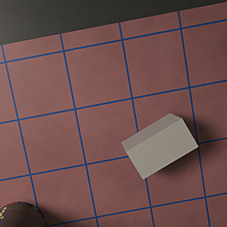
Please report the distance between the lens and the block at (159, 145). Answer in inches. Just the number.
10.1
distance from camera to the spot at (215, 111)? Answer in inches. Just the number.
11.6
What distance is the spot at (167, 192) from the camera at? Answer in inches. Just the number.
11.9
